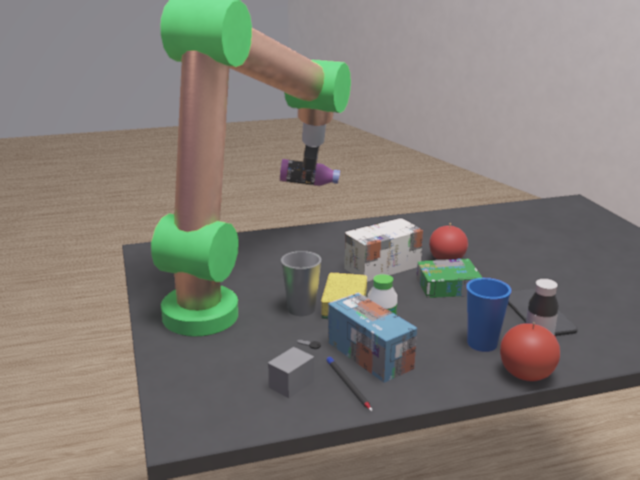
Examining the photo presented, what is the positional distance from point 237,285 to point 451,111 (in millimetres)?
3493

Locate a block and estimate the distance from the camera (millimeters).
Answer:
(291, 372), 994 millimeters

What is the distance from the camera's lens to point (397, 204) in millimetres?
3979

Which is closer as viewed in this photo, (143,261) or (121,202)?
(143,261)

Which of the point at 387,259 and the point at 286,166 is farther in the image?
the point at 286,166

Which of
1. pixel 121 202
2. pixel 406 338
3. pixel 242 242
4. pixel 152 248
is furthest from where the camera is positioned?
pixel 121 202

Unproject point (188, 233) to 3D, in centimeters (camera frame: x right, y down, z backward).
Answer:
(-20.4, -1.0, -111.2)

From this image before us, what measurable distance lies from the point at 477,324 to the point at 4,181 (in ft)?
12.716

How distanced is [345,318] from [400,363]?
0.348 feet

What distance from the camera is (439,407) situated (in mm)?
989

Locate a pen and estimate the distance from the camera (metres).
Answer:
[349, 383], 1.025 metres

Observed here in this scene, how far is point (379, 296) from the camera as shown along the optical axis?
111.9 cm

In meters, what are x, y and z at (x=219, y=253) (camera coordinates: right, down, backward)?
(-0.158, 0.021, -1.124)

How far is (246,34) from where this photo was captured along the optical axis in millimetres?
1094

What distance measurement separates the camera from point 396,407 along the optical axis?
0.989 m

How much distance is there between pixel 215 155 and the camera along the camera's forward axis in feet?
3.610

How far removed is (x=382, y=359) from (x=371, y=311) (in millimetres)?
86

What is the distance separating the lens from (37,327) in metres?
2.761

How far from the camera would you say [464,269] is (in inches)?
51.26
